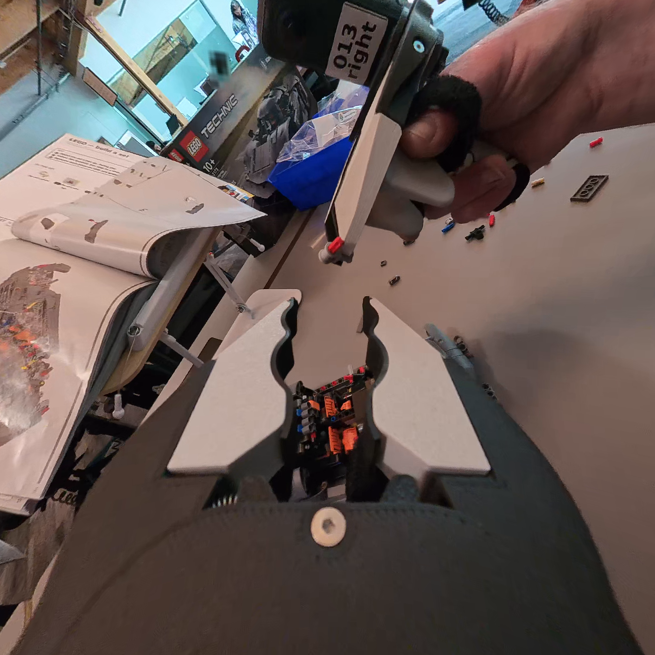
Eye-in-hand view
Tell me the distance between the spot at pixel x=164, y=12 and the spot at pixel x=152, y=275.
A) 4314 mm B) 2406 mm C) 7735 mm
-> C) 7735 mm
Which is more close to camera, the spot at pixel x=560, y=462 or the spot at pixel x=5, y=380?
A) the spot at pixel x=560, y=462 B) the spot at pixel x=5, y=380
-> A) the spot at pixel x=560, y=462
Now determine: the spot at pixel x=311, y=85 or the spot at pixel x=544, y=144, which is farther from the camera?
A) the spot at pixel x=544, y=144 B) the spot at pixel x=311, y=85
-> B) the spot at pixel x=311, y=85
